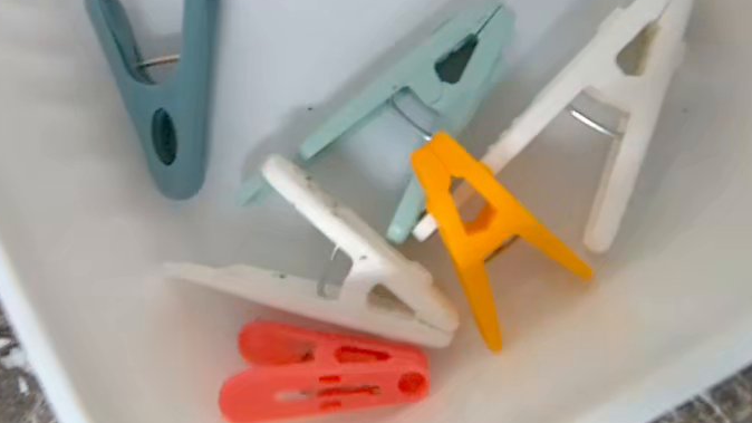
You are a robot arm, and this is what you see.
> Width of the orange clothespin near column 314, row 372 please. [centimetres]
1.9 cm.
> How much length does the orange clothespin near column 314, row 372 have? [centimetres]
4.4 cm.
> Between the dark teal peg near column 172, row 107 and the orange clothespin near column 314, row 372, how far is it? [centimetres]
7.1 cm.
